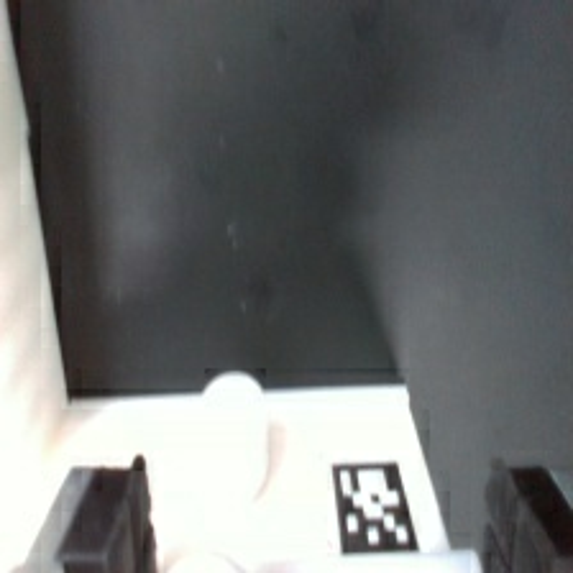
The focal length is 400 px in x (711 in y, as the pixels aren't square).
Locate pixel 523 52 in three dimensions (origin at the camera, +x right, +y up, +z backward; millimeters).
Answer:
(65, 36, -113)

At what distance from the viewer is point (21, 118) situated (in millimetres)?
109

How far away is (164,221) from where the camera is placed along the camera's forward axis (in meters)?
0.120

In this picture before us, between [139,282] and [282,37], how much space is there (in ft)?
0.198

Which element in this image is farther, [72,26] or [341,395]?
[341,395]

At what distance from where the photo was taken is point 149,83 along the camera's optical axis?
0.110 m

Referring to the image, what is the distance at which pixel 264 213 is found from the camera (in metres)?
0.121

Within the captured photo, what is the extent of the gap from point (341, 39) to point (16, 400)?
0.105 meters

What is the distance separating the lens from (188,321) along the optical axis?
0.129 metres

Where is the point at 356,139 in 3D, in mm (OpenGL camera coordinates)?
(19, 23, -117)

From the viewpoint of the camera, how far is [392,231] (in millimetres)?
124

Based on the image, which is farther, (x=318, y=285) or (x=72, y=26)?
(x=318, y=285)

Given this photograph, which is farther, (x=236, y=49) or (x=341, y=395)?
(x=341, y=395)

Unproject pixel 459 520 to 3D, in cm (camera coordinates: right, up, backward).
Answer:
(6.4, -5.1, -15.4)

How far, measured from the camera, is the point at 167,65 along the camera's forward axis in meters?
0.110

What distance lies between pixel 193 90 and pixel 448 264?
83 mm

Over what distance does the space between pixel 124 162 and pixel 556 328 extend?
140 millimetres

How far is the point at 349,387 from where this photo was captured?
138mm

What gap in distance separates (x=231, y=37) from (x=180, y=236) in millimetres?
37

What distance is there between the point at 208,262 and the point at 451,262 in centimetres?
7.6

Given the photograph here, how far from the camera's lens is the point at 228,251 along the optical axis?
124 millimetres
